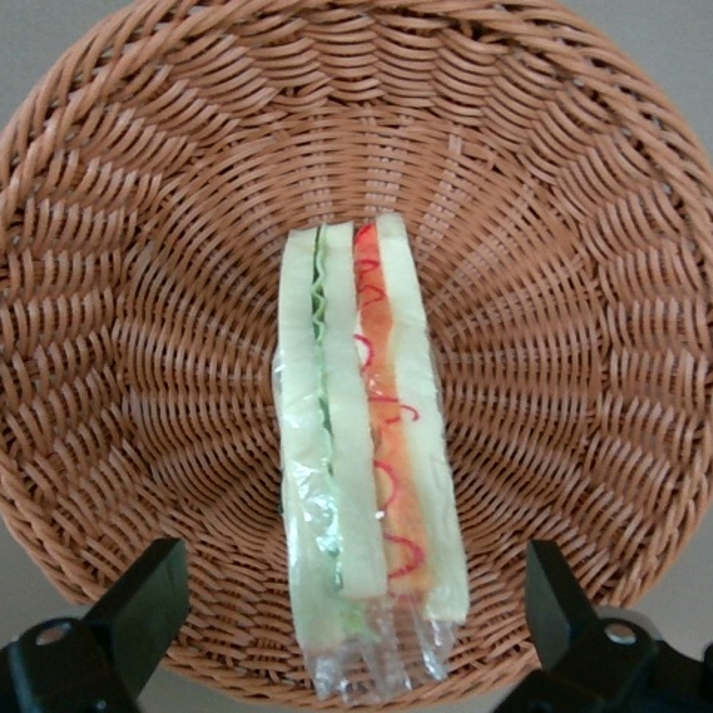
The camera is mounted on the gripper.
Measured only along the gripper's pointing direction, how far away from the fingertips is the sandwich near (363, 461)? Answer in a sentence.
The forward distance from the fingertips along the gripper's axis to the sandwich near (363, 461) is 0.7cm.
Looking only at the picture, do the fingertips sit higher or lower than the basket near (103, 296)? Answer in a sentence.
The fingertips are lower in the picture.
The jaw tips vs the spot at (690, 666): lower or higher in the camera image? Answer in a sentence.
In the camera image, the jaw tips appear higher than the spot at (690, 666).
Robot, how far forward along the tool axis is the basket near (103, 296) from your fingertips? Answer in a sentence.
Looking down the gripper's axis, the fingertips are behind the basket near (103, 296) by 9.3cm.
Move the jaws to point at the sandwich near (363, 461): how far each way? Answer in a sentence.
The in-plane displacement between the gripper axis and the sandwich near (363, 461) amounts to 0.1cm to the right and 2.4cm up.
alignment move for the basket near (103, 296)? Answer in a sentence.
The end effector points straight at the basket near (103, 296) after shifting 11.5cm to the left and 6.7cm up.
